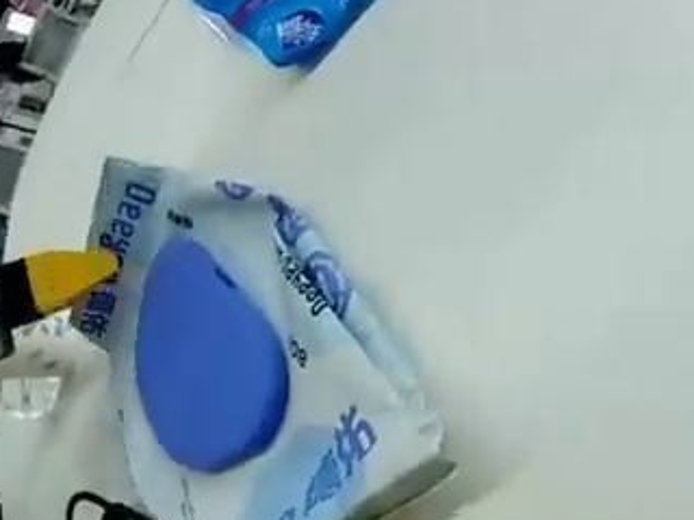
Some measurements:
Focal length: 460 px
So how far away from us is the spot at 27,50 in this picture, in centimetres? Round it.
192cm
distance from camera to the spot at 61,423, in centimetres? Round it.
29cm
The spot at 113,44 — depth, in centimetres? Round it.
49cm
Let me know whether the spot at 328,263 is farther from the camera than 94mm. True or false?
true
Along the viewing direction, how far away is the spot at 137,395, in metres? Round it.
0.18m
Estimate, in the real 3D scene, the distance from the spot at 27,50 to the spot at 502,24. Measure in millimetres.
2784mm
